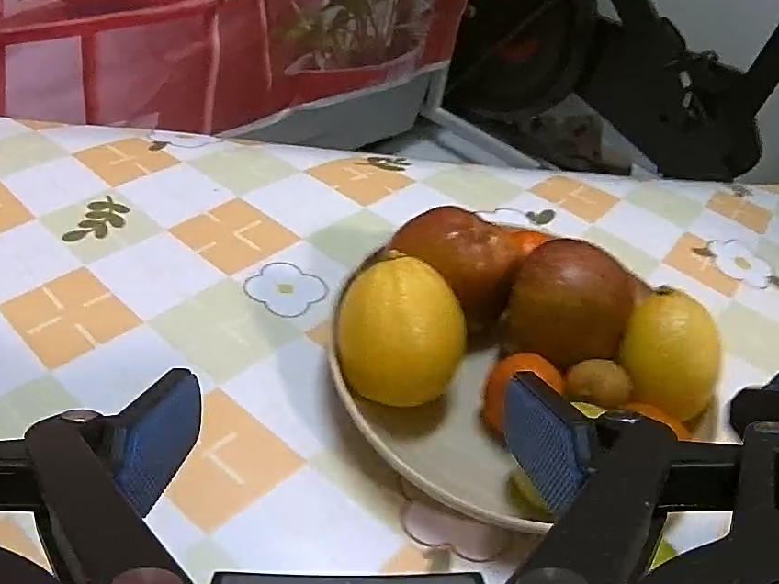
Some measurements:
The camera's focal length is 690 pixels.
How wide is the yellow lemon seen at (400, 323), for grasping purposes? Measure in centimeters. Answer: 5.6 centimeters
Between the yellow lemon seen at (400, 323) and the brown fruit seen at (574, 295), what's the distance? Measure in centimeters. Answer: 8.3 centimeters
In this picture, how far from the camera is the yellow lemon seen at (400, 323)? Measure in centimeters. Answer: 27.8 centimeters
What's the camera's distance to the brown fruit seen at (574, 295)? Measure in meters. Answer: 0.297 meters
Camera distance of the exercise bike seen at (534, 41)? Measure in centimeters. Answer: 136.0 centimeters
